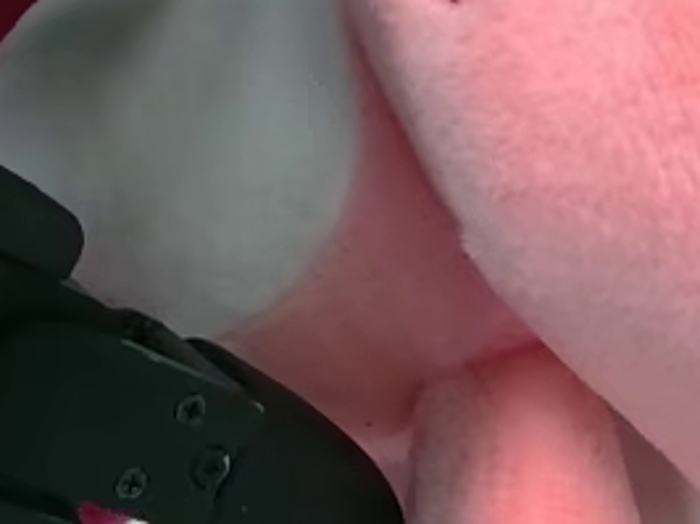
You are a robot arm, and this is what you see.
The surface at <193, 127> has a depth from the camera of 11.4 cm.
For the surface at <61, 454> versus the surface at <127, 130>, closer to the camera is the surface at <61, 454>.
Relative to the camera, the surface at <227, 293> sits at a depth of 11.3 cm.
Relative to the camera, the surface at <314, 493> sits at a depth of 10.9 cm.
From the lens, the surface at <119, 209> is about 11.8 cm away.
